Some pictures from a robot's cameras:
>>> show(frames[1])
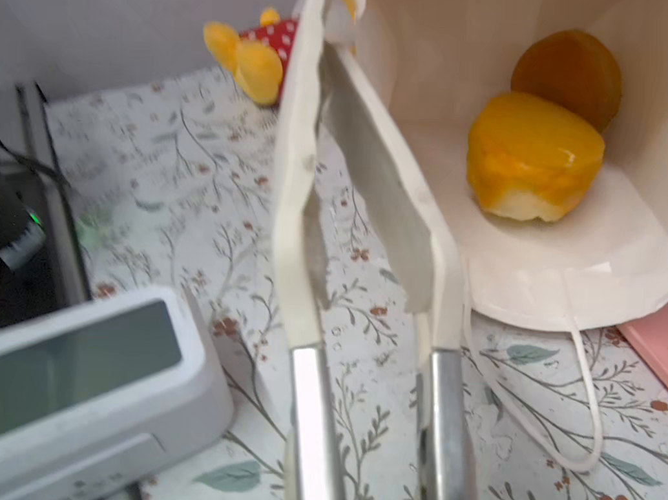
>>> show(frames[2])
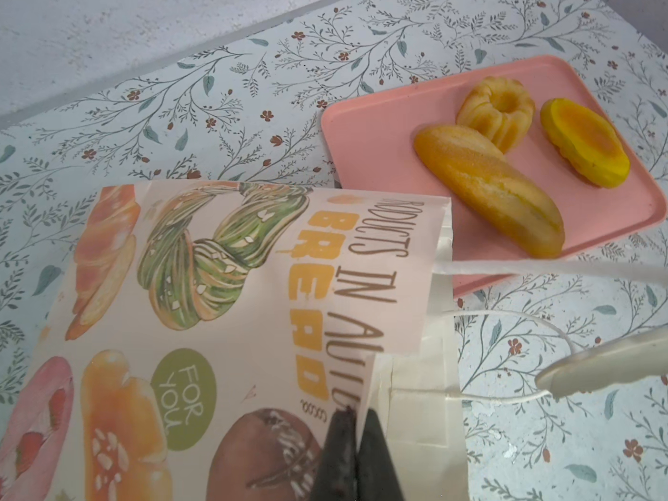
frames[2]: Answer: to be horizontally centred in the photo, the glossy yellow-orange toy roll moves left.
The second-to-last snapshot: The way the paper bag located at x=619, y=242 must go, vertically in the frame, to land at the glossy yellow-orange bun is up.
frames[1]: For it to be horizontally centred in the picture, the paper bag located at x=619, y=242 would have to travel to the left.
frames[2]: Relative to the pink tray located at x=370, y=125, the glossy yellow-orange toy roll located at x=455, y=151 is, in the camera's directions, 0.092 m to the right, 0.048 m down and 0.063 m back.
